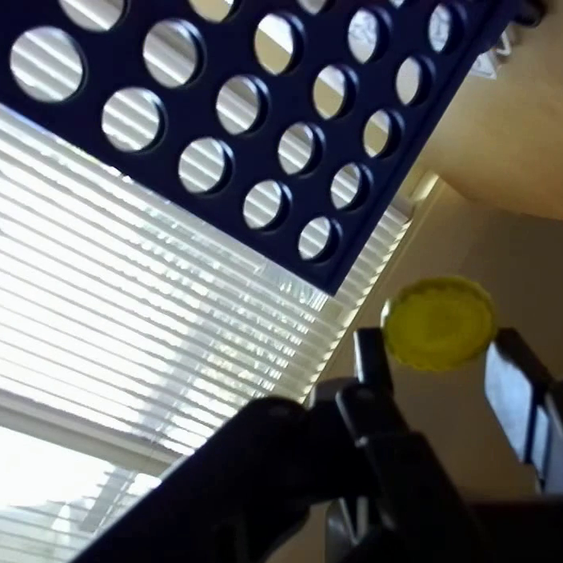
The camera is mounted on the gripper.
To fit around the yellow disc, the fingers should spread 3.0 centimetres.
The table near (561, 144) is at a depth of 59.4 centimetres.
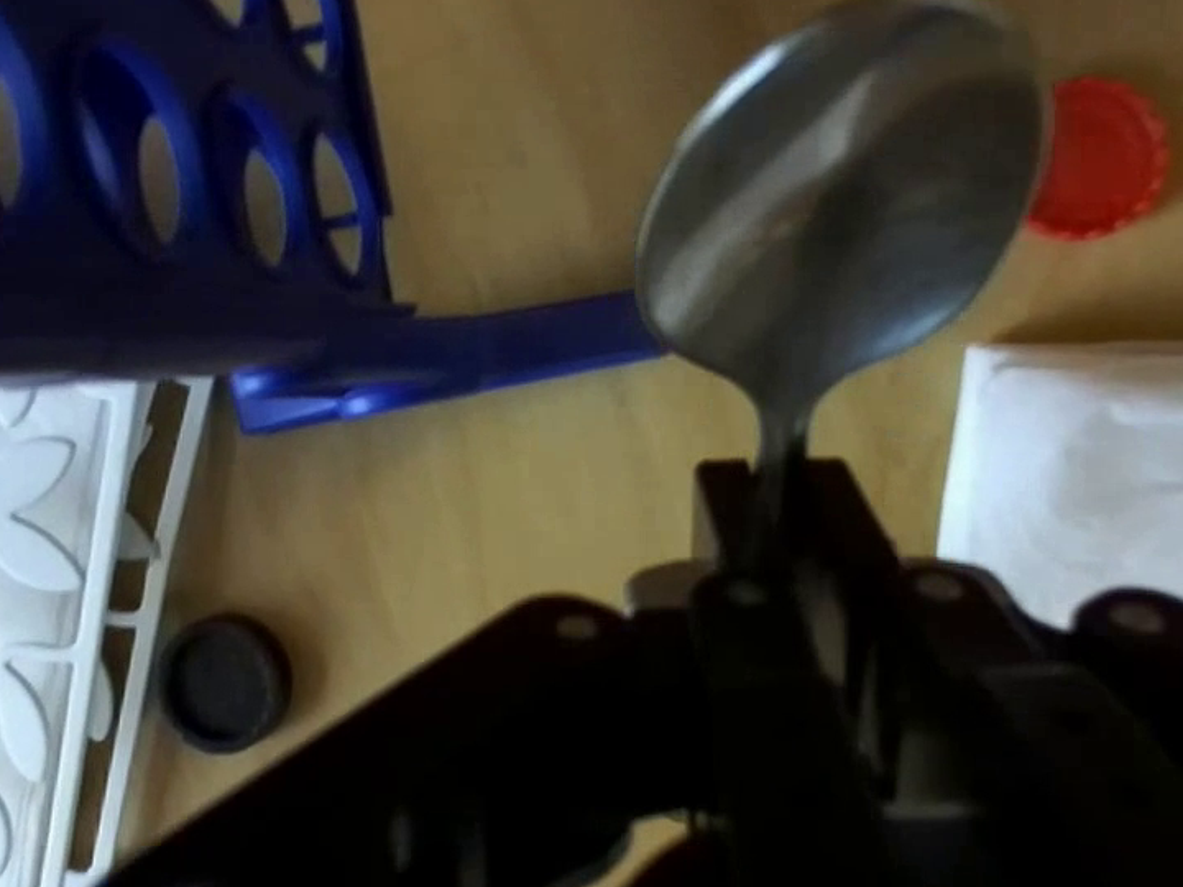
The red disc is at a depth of 24.2 centimetres.
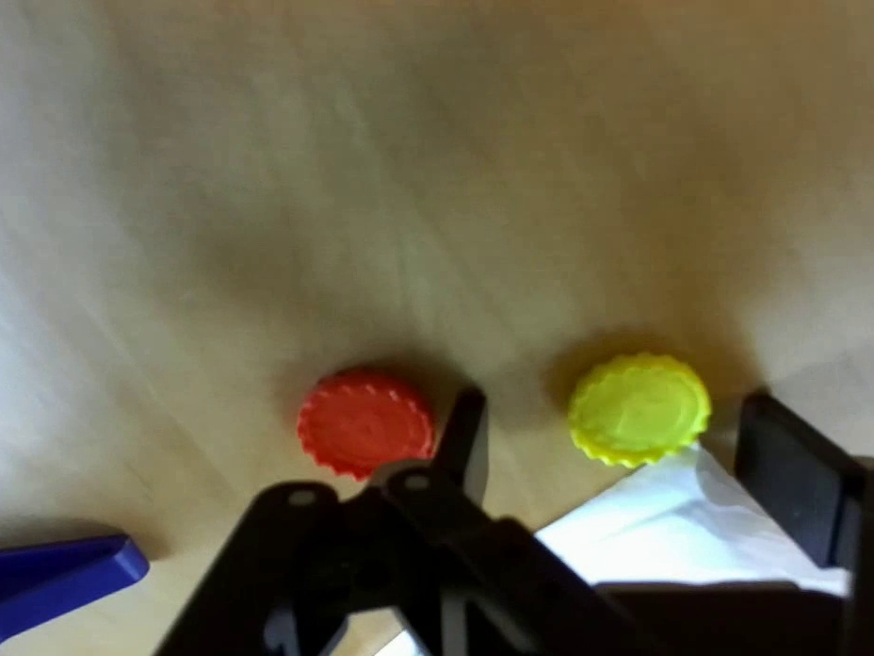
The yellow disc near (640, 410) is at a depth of 15.5 centimetres.
